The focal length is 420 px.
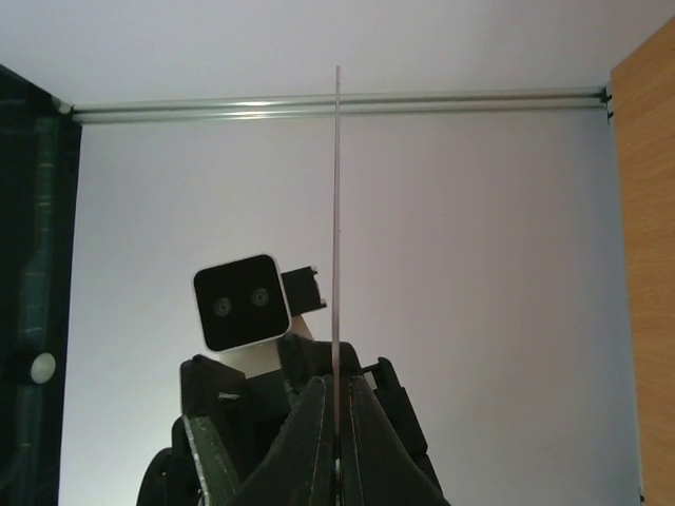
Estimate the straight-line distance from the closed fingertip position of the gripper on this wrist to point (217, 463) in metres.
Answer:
0.04

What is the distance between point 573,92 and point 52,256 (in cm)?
209.7

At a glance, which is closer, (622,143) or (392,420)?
(392,420)

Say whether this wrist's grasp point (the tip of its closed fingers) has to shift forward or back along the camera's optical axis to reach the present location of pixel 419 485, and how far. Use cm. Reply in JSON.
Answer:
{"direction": "back", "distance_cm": 4.3}

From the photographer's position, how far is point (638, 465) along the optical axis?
66.3 centimetres

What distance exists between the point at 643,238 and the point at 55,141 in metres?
2.26

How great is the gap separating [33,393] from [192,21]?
6.589 ft

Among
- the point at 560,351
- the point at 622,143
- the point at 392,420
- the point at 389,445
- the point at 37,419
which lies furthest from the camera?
the point at 37,419

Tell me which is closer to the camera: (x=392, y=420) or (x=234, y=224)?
(x=392, y=420)

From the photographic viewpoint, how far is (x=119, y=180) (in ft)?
2.42

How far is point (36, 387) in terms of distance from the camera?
1.86 meters

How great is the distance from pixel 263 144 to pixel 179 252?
0.24 m

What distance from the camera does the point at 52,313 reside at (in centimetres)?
186.6

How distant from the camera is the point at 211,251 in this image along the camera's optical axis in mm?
720

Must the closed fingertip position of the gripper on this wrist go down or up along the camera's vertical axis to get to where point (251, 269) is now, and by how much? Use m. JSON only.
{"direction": "up", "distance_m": 0.025}

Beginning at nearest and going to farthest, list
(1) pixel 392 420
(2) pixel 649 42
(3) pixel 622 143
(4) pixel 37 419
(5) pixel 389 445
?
(5) pixel 389 445 → (1) pixel 392 420 → (2) pixel 649 42 → (3) pixel 622 143 → (4) pixel 37 419

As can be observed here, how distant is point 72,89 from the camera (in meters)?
0.67

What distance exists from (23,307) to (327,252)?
5.884 ft

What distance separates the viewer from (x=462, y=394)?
2.273 feet

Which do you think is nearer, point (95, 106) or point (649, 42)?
point (649, 42)

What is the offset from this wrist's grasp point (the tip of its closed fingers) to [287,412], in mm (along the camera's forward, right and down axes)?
(68, -19, 30)

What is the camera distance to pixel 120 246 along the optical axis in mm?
725

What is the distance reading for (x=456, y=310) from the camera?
0.71 m

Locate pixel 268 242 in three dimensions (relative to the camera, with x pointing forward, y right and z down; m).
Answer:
(0.720, -0.114, -0.012)

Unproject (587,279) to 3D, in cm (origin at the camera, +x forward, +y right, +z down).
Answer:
(69.5, 42.8, 5.0)

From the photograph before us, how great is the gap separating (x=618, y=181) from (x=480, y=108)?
0.27 meters

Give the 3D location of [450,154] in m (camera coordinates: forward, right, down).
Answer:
(0.730, 0.205, -0.169)
